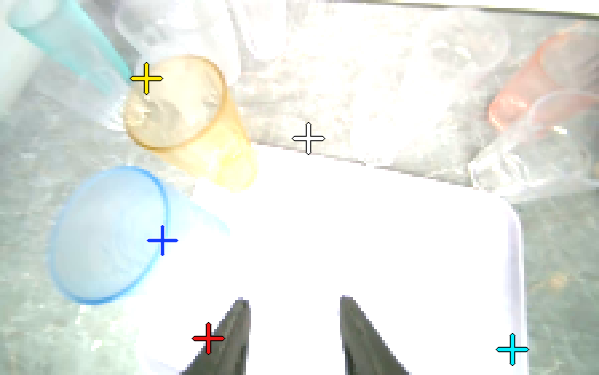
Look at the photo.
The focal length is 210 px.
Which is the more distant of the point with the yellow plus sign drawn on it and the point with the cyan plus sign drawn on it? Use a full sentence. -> Seen from the camera, of the point with the yellow plus sign drawn on it and the point with the cyan plus sign drawn on it the further one is the point with the cyan plus sign drawn on it.
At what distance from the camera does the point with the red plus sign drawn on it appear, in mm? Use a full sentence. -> In this image, the depth of the point with the red plus sign drawn on it is roughly 68 mm.
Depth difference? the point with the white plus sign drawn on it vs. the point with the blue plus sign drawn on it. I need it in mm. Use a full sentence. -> Relative to the point with the blue plus sign drawn on it, the point with the white plus sign drawn on it is further back by 171 mm.
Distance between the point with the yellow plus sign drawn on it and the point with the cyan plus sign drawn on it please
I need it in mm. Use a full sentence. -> The distance from the point with the yellow plus sign drawn on it to the point with the cyan plus sign drawn on it is 409 mm.
